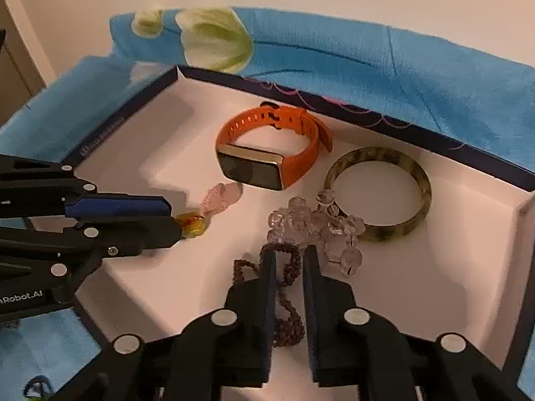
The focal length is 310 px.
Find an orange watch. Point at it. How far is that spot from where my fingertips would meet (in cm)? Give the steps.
Where the fingertips would meet: pixel (289, 267), depth ~ 12.9 cm
Orange watch: pixel (255, 167), depth ~ 17.5 cm
Forward = object depth - fingertip depth = 17.5 - 12.9 = 4.6 cm
Right of the fingertips ~ -1.9 cm
Down from the fingertips ~ -4.4 cm
Straight-line distance = sqrt(forward**2 + right**2 + down**2) = sqrt(4.6**2 + (-1.9)**2 + (-4.4)**2) = 6.6 cm
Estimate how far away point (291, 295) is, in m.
0.14
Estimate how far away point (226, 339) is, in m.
0.07
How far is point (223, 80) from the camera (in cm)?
23.7
